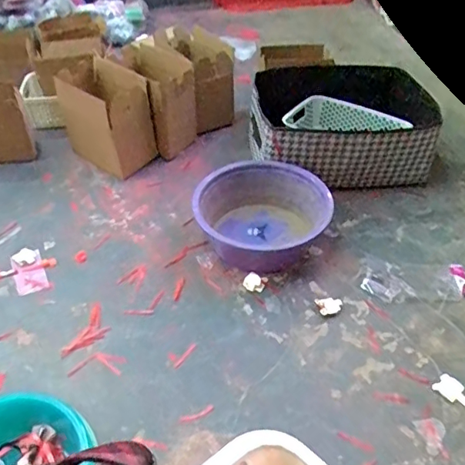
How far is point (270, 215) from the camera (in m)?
1.056
